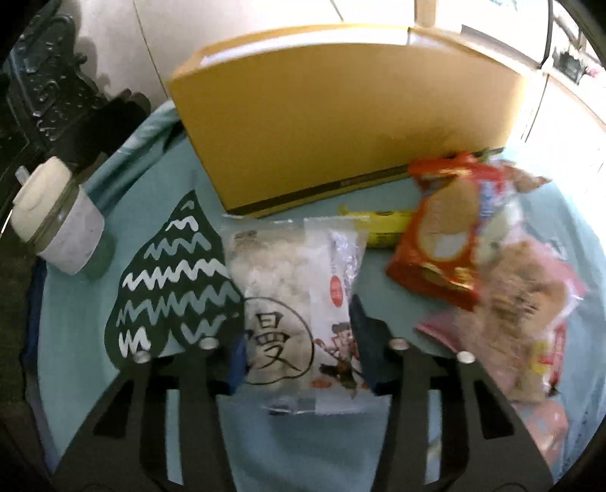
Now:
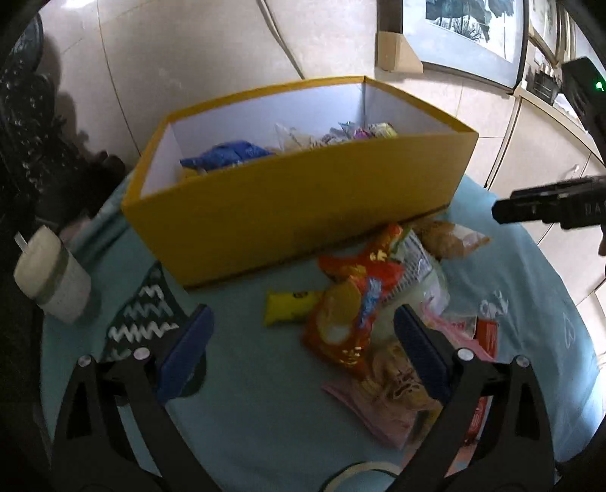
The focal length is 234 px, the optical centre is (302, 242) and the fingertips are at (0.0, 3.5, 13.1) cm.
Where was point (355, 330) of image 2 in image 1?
[472, 240]
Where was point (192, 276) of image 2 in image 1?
[242, 193]
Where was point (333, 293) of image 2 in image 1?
[438, 197]
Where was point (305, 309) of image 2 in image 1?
[392, 229]
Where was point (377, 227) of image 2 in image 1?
[447, 156]
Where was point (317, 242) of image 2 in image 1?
[385, 163]
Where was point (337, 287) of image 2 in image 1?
[441, 191]
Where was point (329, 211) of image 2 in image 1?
[411, 121]
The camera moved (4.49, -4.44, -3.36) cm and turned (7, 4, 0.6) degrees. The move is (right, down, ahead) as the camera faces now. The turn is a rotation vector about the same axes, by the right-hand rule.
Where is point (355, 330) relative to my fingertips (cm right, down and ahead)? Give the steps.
Match in image 1: (472, 240)
Lens distortion: too large to triangulate
Depth by eye ≈ 13.2 cm
Right of the camera ≈ 3.2 cm
Down from the camera ≈ 5.4 cm
From the fingertips = (right, down, depth) − fingertips = (3.2, 5.4, 13.2) − (0.0, 3.5, 13.1) = (3.2, 1.9, 0.1) cm
Between the fingers? no
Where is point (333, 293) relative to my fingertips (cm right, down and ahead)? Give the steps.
Match in image 1: (438, 197)
Lens distortion: too large to triangulate
Depth by eye ≈ 14.8 cm
Right of the camera ≈ 2.1 cm
Down from the camera ≈ 3.4 cm
From the fingertips = (right, down, depth) − fingertips = (2.1, 3.4, 14.8) − (0.0, 3.5, 13.1) = (2.1, -0.1, 1.7) cm
Between the fingers? no
